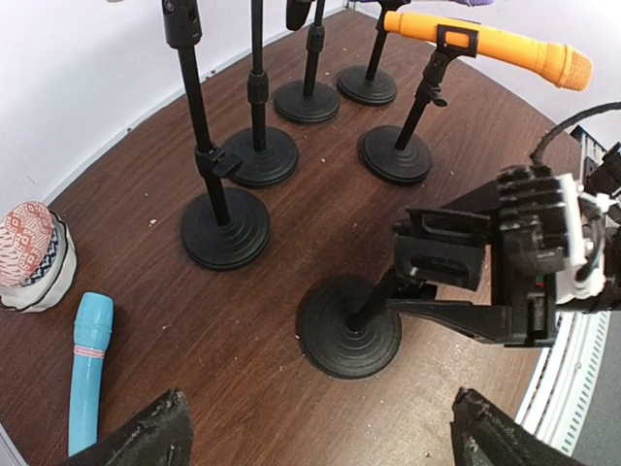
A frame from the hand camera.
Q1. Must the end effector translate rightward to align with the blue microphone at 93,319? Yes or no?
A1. No

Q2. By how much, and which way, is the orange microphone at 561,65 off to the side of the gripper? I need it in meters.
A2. 0.237 right

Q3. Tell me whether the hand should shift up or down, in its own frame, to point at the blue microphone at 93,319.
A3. down

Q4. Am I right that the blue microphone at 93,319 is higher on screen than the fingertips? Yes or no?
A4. Yes

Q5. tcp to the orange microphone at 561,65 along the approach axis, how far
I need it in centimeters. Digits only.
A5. 22.1

